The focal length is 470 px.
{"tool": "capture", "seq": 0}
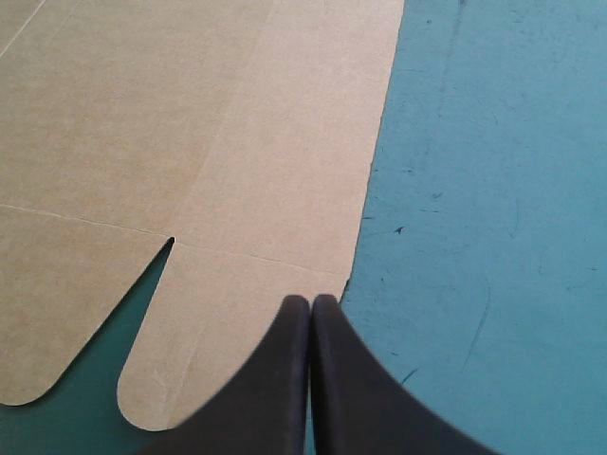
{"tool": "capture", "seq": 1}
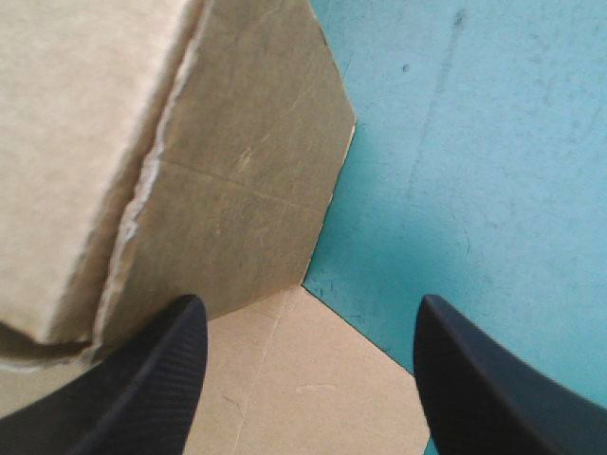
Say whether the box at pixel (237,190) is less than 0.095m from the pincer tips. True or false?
True.
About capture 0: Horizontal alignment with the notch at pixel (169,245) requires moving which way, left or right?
Left.
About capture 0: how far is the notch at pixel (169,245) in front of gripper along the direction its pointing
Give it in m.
0.134m.
